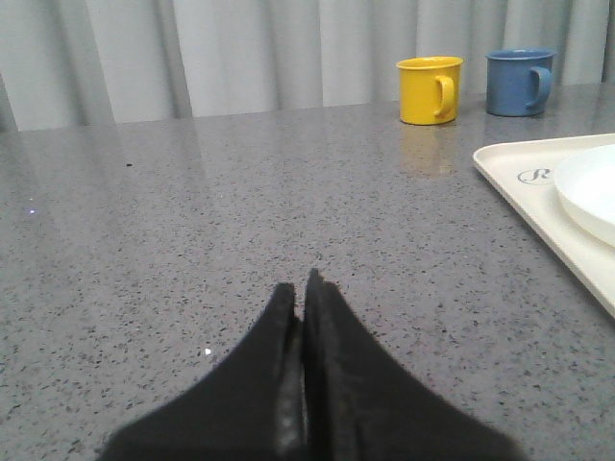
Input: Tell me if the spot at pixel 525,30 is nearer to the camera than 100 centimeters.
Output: yes
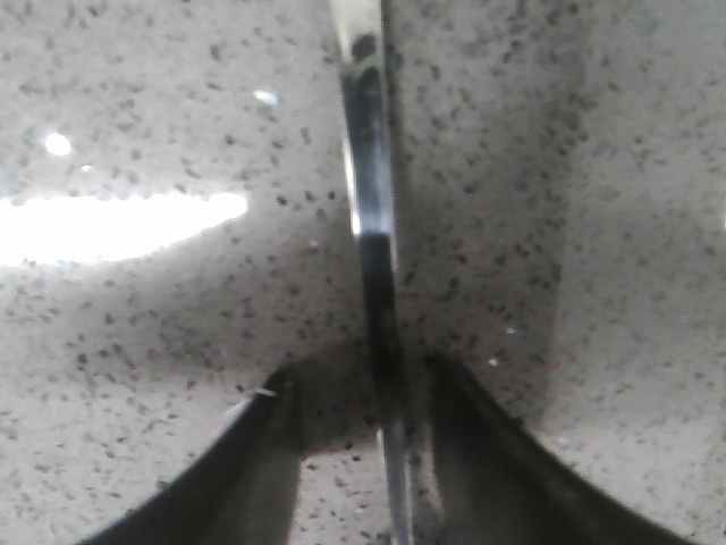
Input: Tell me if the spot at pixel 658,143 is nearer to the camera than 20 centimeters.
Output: yes
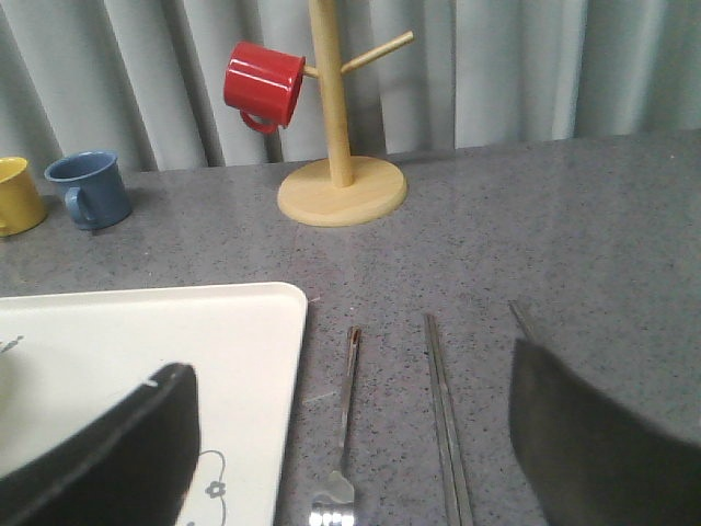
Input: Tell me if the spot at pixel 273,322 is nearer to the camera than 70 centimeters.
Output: yes
